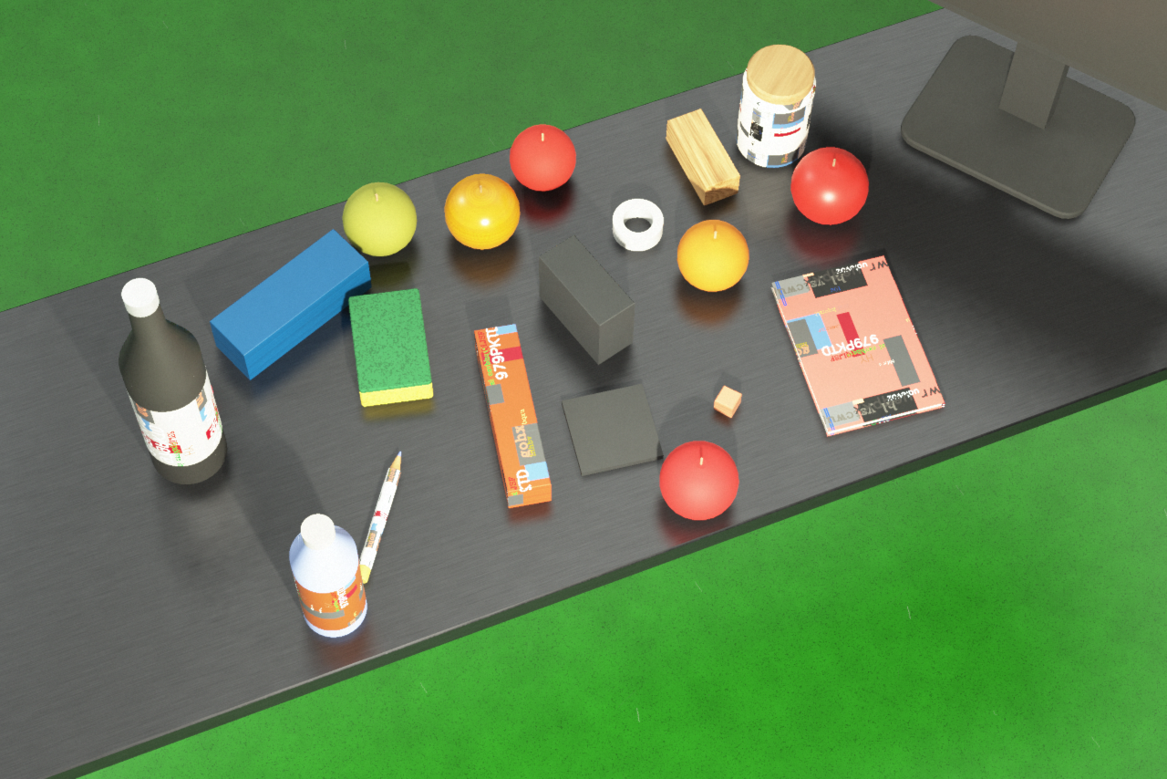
Question: How far into the scene is the sponge at (390, 347), counting from the camera? Roughly is fine. Write numbers in words.
Answer: two hundred twenty-two centimetres

Question: What's the length of the vector from the spot at pixel (461, 97) to the box at (586, 299)? Roughly is fine. Write numbers in words.
Answer: one hundred fifteen centimetres

Question: Estimate depth: the box at (586, 299). Roughly is fine. Write numbers in words.
Answer: two hundred twenty centimetres

Question: I want to know how far the spot at pixel (468, 625) is from the camera. Roughly is fine. Write numbers in words.
Answer: two hundred twelve centimetres

Question: From the camera's point of view, is the spot at pixel (461, 97) or the bottle at (327, 577) farther away?
Answer: the spot at pixel (461, 97)

